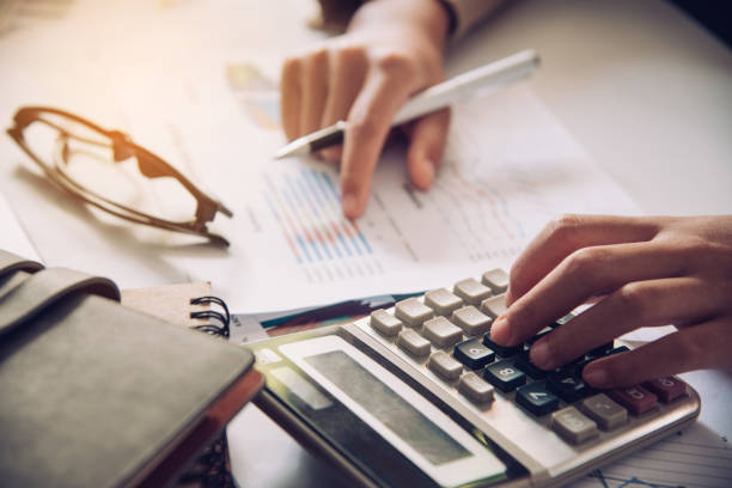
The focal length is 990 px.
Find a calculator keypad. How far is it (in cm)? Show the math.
Position in the image: (510, 368)
Edges: (376, 311), (653, 409)
Apparent size = sqrt((653 - 376)^2 + (409 - 311)^2) = 294 px
Physical size: about 10.8 cm
Depth = focal length * physical size / apparent size = 990 * 10.8 / 294 = 36.4 cm
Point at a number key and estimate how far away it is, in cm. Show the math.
Position in the image: (473, 354)
Edges: (455, 349), (494, 358)
Apparent size = sqrt((494 - 455)^2 + (358 - 349)^2) = 40 px
Physical size: about 1.5 cm
Depth = focal length * physical size / apparent size = 990 * 1.5 / 40 = 37.1 cm
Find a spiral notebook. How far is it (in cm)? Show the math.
Position in the image: (182, 305)
Edges: (122, 292), (230, 316)
Apparent size = sqrt((230 - 122)^2 + (316 - 292)^2) = 111 px
Physical size: about 4.2 cm
Depth = focal length * physical size / apparent size = 990 * 4.2 / 111 = 37.5 cm
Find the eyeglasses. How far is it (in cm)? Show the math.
Position in the image: (113, 171)
Edges: (14, 119), (227, 243)
Apparent size = sqrt((227 - 14)^2 + (243 - 119)^2) = 246 px
Physical size: about 11.9 cm
Depth = focal length * physical size / apparent size = 990 * 11.9 / 246 = 47.9 cm
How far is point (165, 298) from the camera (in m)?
0.380
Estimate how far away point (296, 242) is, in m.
0.457
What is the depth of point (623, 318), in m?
0.363
